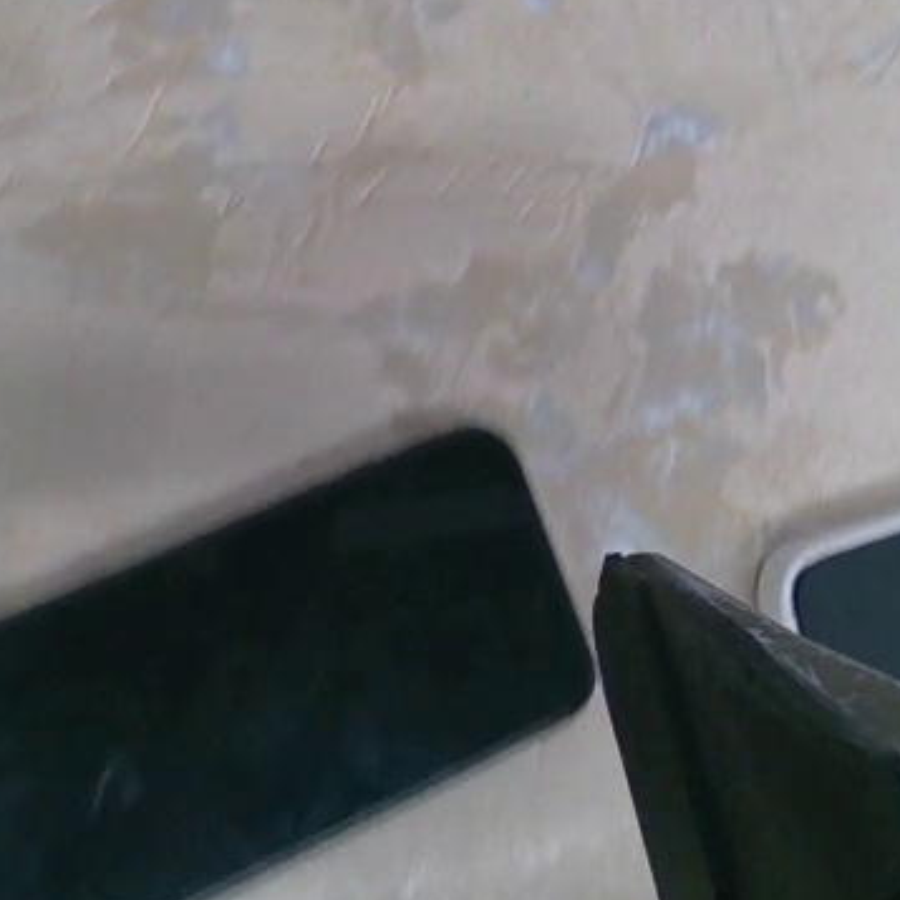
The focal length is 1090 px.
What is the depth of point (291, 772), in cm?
22.7
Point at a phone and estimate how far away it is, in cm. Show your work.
Location: (235, 697)
Opposite edges: (162, 555), (303, 848)
Size in pixels = sqrt((303 - 162)^2 + (848 - 555)^2) = 325 px
True size ≈ 6.9 cm
Depth = focal length * true size / size in pixels = 1090 * 6.9 / 325 = 23.1 cm
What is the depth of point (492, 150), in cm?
25.2
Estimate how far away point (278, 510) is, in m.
0.232
